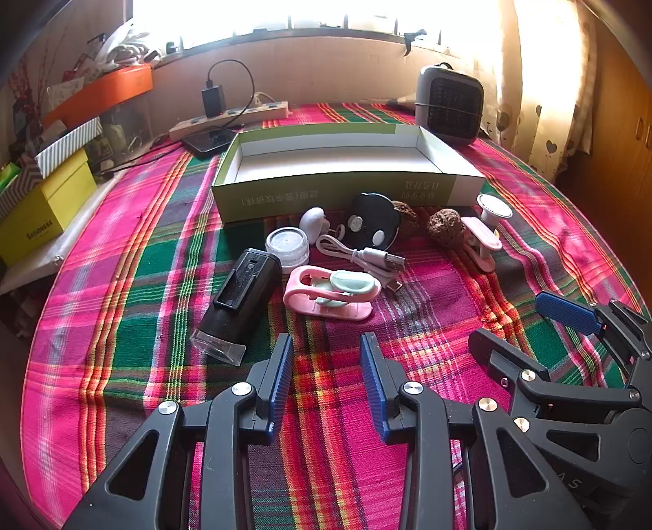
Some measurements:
Question: Need depth of the spot at [357, 451] from the camera.
a. 6 cm
b. 9 cm
c. 3 cm
Answer: b

Question: Tell me how far into the scene the spot at [142, 191] sits, measured from the camera.
a. 13 cm
b. 25 cm
Answer: b

Question: Compare the spot at [398, 383] with the spot at [287, 341]: which one is closer to the camera?
a. the spot at [287, 341]
b. the spot at [398, 383]
Answer: b

Question: Measure how far the spot at [142, 191] and the spot at [287, 341] are from each other.
a. 21 cm
b. 30 cm
c. 44 cm
Answer: b

Question: Say the depth of the spot at [492, 137].
a. 44 cm
b. 23 cm
Answer: a

Question: Estimate how far from the lens the spot at [329, 479] is.
a. 8 cm
b. 4 cm
Answer: a

Question: What is the distance between the camera and the spot at [541, 274]?
a. 6 cm
b. 16 cm
c. 10 cm
Answer: b

